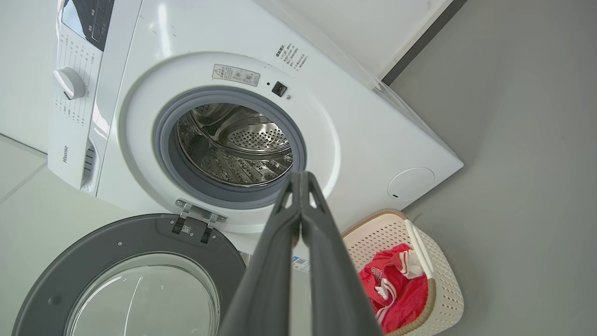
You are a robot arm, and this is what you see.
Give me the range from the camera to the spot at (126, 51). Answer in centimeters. roughly 36.9 centimeters
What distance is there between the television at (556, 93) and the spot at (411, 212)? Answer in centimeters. can't see any television
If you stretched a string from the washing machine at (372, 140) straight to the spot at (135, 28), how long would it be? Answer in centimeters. roughly 45.5 centimeters
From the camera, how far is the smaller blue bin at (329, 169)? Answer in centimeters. not in frame
